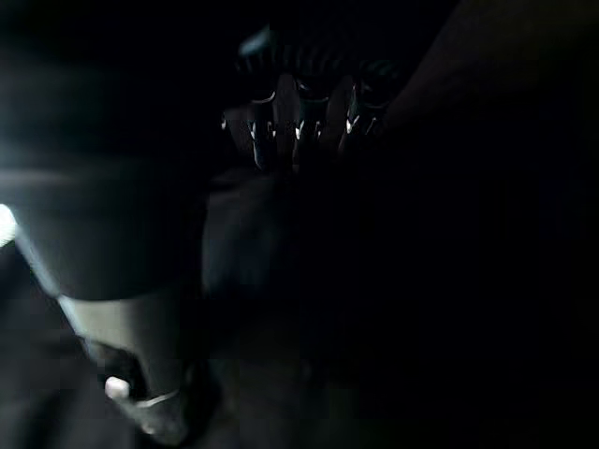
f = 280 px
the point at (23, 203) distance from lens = 2.4 inches.
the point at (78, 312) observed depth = 2.8 inches.
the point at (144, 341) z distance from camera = 3.1 inches.
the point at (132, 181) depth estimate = 2.1 inches.
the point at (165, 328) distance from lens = 3.2 inches.
